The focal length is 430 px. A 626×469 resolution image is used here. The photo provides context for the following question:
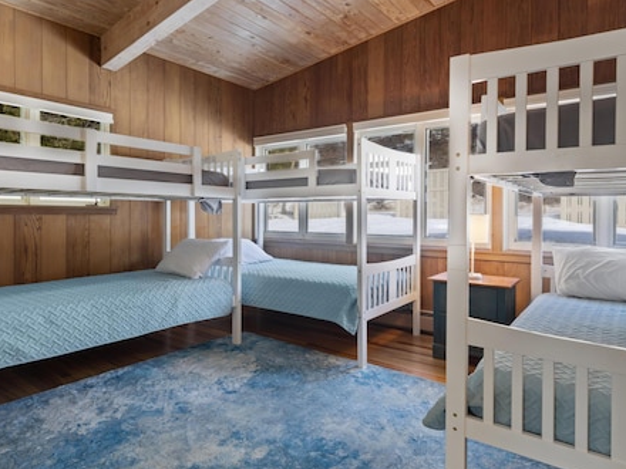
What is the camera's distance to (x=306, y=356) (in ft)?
10.3

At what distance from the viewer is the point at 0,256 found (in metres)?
3.06

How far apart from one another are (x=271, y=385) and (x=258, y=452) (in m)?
0.70

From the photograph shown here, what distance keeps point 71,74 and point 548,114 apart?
3499mm

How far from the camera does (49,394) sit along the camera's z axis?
2.46 metres

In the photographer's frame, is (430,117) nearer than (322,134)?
Yes

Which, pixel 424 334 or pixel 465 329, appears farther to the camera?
pixel 424 334

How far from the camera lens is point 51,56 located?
3211 mm

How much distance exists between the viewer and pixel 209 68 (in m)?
4.28

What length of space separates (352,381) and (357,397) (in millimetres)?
217

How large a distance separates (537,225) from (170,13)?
9.70 feet

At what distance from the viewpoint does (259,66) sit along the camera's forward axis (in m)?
4.31

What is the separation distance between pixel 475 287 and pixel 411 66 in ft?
6.49

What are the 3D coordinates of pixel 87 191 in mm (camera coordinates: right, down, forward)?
(-1312, -256, 2438)

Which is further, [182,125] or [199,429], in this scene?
[182,125]

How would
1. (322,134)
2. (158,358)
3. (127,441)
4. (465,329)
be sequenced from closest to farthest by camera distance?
(465,329) < (127,441) < (158,358) < (322,134)

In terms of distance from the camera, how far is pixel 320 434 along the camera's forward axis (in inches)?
81.5

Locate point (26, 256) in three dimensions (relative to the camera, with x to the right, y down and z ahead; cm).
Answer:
(-217, 16, 319)

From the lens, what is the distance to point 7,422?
7.01 feet

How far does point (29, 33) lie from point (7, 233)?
1506 millimetres

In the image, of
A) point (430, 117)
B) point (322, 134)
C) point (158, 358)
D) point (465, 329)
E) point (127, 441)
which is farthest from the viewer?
point (322, 134)

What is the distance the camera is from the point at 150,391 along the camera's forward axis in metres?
2.50

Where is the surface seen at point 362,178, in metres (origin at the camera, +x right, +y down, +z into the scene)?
(0.33, -0.39, 2.92)
